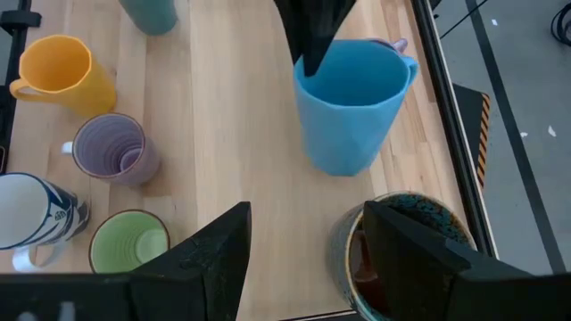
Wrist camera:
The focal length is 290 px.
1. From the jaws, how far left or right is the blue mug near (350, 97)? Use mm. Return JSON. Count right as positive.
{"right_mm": 53}
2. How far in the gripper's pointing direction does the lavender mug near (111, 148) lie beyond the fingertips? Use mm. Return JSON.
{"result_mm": 296}
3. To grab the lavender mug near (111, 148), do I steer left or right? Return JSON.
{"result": "left"}
